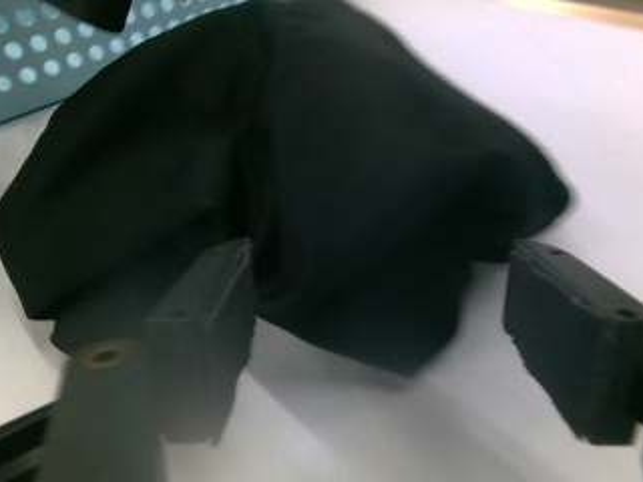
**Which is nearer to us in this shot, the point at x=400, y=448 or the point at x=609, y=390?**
the point at x=609, y=390

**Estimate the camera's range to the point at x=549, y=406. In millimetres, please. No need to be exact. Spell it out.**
one hundred twenty-eight millimetres

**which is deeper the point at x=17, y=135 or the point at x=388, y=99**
the point at x=17, y=135

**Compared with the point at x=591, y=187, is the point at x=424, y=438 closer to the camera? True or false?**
true

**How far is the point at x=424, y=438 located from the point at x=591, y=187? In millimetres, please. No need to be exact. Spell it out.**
one hundred thirty-nine millimetres

